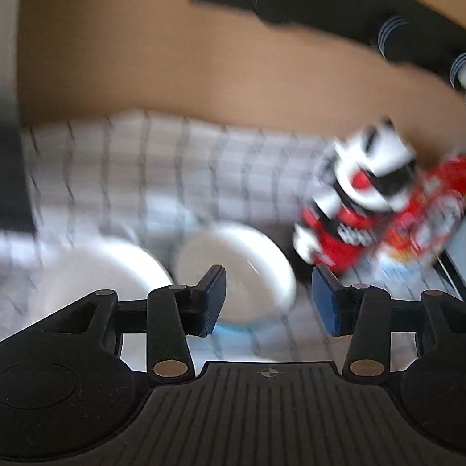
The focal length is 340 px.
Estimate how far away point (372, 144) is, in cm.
33.5
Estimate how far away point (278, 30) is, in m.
0.339
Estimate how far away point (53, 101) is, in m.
0.317
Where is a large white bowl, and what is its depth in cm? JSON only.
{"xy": [261, 275], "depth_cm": 39.7}
